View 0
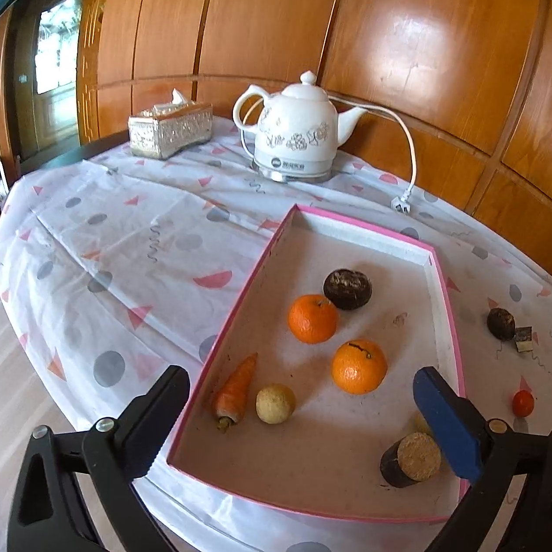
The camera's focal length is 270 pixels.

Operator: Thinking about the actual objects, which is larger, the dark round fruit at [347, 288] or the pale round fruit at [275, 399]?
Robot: dark round fruit
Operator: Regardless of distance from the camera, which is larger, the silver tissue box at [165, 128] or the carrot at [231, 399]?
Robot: silver tissue box
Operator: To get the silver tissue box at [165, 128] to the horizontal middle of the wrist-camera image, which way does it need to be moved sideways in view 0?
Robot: right
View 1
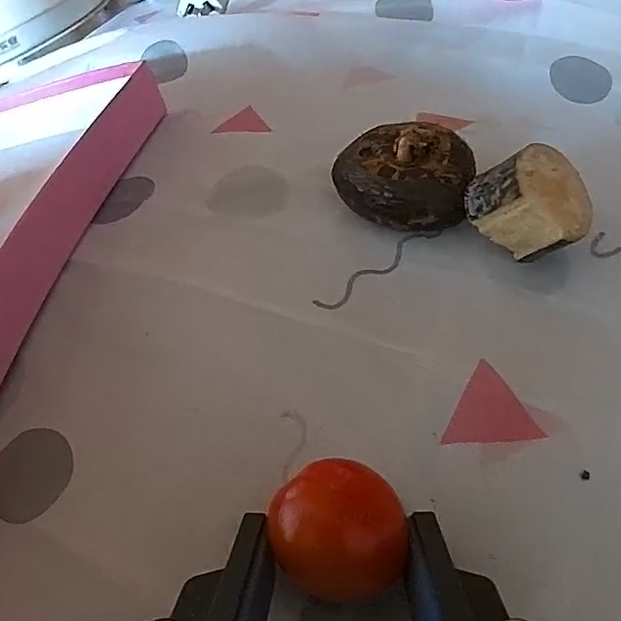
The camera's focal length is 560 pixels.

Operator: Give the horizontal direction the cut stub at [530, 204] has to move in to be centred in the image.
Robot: left
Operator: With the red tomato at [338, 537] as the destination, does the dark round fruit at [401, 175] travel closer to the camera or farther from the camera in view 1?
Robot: closer
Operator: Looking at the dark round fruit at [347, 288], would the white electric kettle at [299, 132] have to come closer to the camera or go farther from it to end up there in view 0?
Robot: closer
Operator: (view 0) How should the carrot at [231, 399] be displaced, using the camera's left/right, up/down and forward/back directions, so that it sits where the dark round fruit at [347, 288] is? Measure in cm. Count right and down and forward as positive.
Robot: (8.6, -6.9, 8.7)
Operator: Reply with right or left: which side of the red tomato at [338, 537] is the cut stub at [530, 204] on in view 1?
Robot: right
